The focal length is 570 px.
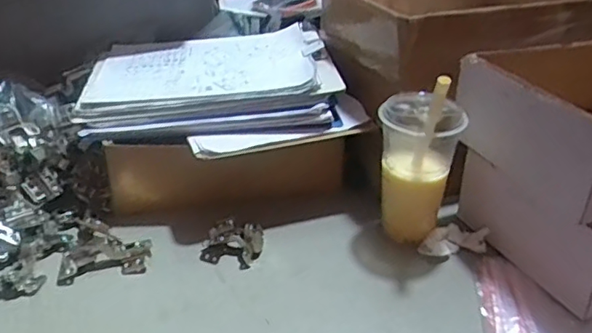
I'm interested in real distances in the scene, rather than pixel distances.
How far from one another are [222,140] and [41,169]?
217 mm

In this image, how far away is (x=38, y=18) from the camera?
0.830m

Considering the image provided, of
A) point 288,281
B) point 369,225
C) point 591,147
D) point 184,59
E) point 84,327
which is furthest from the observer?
point 184,59

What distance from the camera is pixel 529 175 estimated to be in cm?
57.6

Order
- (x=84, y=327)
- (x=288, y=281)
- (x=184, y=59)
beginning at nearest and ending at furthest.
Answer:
(x=84, y=327)
(x=288, y=281)
(x=184, y=59)

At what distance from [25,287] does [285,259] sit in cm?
27.1

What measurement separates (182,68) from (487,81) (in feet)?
1.307

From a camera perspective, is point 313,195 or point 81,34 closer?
point 313,195

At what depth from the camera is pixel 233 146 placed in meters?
0.660

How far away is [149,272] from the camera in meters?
0.613

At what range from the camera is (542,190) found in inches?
22.28

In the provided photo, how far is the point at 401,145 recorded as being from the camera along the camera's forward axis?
2.044 ft

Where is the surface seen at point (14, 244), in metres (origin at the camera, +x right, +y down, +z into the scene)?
(-0.301, 0.084, 0.609)

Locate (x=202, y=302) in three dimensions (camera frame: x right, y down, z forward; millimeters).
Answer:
(-95, 138, 577)

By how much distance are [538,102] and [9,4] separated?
0.717m

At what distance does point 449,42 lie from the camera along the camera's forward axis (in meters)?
0.660

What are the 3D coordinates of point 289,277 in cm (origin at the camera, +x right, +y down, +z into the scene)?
(-0.7, 12.0, 61.5)

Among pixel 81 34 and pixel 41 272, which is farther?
pixel 81 34

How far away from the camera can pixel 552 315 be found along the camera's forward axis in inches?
22.25

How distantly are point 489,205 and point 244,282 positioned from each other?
29.7cm

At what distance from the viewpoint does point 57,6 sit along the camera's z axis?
824mm

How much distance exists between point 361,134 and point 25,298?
1.347 feet

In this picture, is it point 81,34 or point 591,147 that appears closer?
point 591,147
